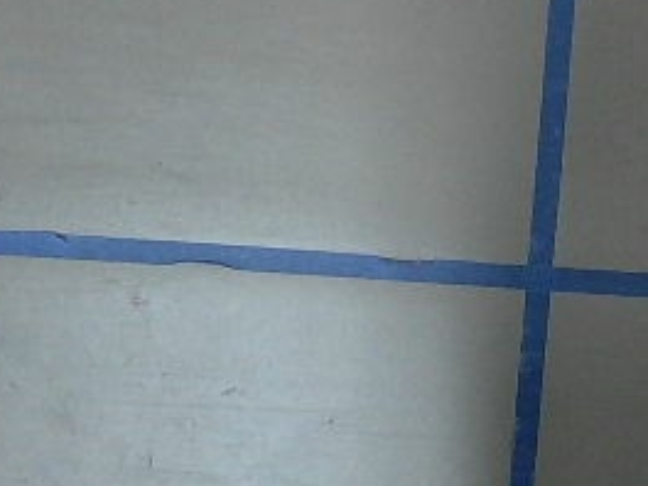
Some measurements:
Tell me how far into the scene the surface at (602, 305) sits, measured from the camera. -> 43.4 cm.
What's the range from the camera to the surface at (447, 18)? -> 42.6 cm.
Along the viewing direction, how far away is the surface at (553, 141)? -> 42.8 cm.
